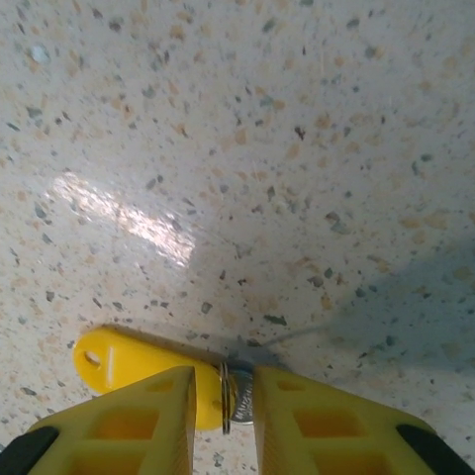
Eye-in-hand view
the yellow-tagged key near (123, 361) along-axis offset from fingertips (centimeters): 1.3
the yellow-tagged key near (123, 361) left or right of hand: left
